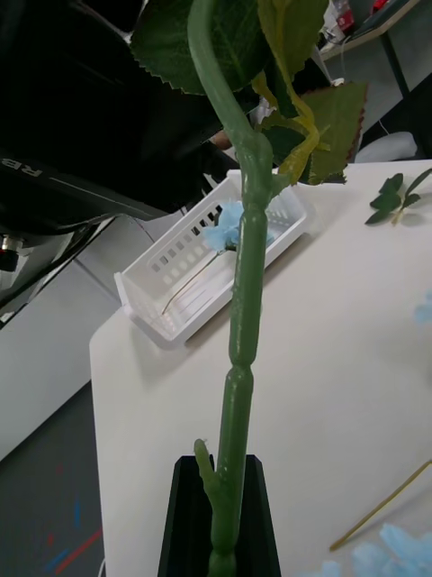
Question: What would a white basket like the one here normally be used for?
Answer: It is normally used for holding and organizing small items.

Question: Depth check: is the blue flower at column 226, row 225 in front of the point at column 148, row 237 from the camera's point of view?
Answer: Yes.

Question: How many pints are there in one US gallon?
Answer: Eight pints

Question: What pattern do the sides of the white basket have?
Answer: Its sides have rows of small rectangular holes.

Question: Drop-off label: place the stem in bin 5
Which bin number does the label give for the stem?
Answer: The label says the stem goes in bin 5.

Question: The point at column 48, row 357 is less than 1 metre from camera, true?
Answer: No.

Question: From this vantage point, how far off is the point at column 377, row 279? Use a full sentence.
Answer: The picture puts the point at column 377, row 279 at a depth of 0.457 metres.

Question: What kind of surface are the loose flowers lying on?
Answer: A white tabletop

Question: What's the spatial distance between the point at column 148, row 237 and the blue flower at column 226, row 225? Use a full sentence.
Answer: A string stretched from the point at column 148, row 237 to the blue flower at column 226, row 225 would measure 1.821 metres.

